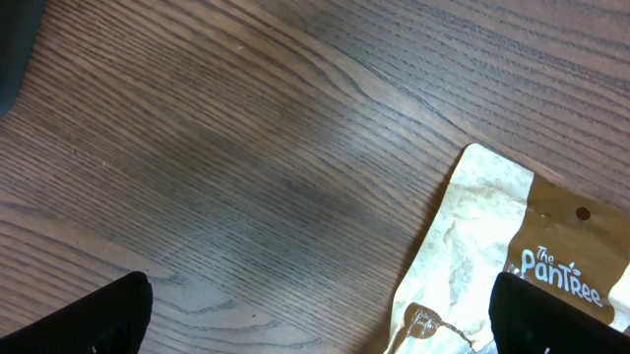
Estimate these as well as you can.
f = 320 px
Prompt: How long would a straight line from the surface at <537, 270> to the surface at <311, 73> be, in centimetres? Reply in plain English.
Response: Roughly 16.9 centimeters.

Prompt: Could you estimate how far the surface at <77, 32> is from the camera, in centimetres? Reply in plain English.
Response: I'd say 17.1 centimeters.

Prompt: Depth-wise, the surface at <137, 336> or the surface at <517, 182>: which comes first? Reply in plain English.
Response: Going with the surface at <137, 336>.

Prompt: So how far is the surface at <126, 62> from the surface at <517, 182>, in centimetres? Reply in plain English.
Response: Roughly 23.2 centimeters.

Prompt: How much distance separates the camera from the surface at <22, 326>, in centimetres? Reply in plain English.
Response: Maybe 20.6 centimeters.

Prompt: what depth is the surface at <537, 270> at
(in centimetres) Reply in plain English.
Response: It's about 17.8 centimeters away.

